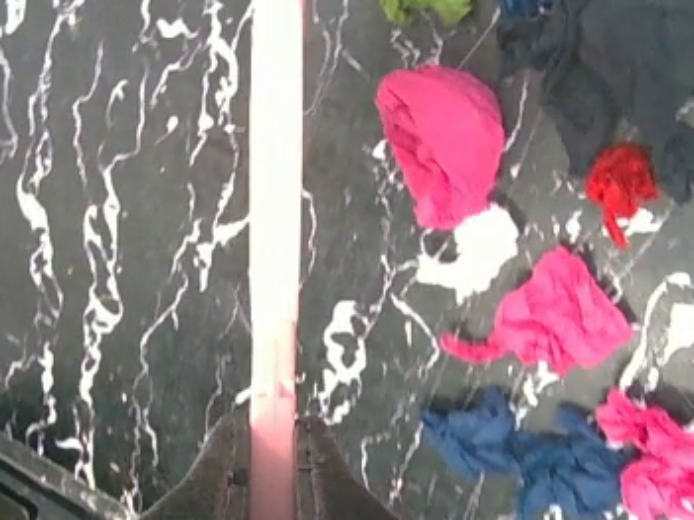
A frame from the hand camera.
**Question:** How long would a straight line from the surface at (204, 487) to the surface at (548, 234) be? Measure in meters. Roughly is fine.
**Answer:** around 0.28 metres

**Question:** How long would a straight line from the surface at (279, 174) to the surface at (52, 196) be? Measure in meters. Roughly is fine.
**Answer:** around 0.36 metres

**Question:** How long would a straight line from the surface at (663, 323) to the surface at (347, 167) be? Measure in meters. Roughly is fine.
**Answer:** around 0.16 metres

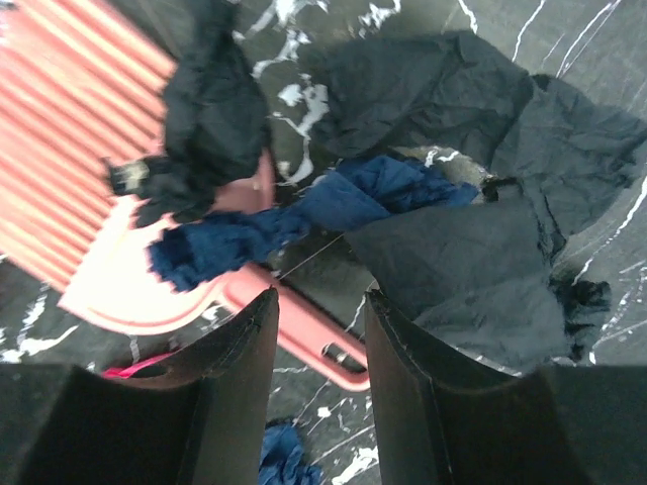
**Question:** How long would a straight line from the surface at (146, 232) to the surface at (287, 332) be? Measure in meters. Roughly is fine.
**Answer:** around 0.07 metres

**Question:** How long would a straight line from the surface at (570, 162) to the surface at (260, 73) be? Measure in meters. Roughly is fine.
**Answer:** around 0.11 metres

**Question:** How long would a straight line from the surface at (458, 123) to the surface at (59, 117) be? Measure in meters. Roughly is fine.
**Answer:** around 0.14 metres

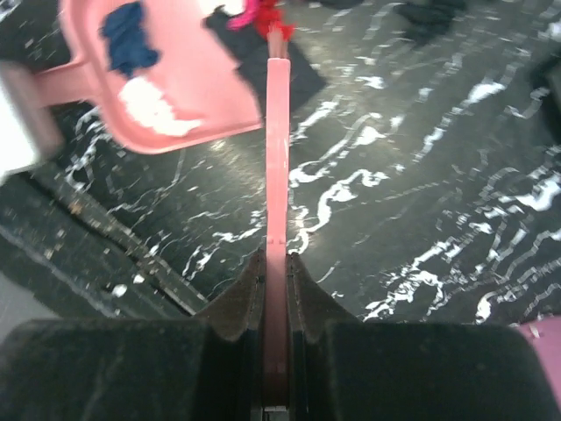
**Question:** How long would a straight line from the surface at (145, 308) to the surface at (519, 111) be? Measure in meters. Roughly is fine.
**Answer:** around 0.45 metres

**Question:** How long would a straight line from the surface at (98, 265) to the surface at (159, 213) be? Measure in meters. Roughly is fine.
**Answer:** around 0.10 metres

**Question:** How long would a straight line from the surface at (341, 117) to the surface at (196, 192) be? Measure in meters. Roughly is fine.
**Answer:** around 0.16 metres

